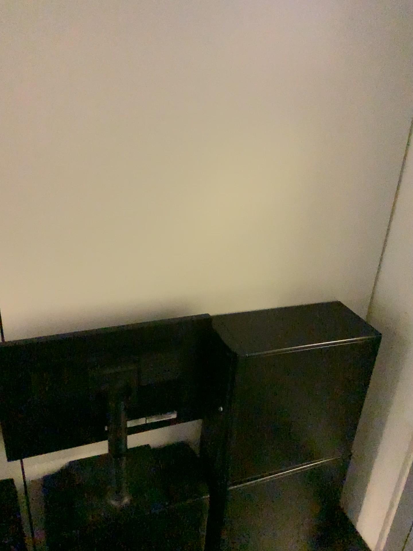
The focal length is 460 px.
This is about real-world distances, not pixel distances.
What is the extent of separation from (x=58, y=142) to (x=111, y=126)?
12 cm

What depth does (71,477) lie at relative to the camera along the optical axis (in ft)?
4.36

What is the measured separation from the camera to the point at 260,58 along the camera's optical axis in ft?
3.58

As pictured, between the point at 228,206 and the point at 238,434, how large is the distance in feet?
2.31

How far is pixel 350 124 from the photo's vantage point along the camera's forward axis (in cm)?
124

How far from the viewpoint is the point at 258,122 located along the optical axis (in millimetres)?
1155

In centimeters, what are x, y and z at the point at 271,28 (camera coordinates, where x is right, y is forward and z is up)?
(15, 107, 56)

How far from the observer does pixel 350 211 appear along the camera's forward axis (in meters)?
1.37

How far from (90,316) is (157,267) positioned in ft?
0.73

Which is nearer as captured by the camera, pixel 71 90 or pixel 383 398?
pixel 71 90

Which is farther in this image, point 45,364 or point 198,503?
point 198,503

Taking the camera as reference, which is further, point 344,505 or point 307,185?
point 344,505

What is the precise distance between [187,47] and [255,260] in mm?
587

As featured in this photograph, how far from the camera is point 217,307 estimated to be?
1.35 metres

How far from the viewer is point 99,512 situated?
4.11ft

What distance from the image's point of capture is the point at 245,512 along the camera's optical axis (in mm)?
1448

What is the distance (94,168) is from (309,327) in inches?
31.8

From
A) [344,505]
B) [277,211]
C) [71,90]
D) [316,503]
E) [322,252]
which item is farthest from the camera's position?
[344,505]

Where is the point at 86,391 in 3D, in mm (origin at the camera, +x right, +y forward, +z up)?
(-305, 1167, -311)

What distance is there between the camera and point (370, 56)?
3.89ft

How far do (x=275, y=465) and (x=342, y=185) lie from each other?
903 mm

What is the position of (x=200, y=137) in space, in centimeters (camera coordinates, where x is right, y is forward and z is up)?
(-1, 112, 32)

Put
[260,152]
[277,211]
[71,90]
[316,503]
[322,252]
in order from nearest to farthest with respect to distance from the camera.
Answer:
[71,90]
[260,152]
[277,211]
[322,252]
[316,503]
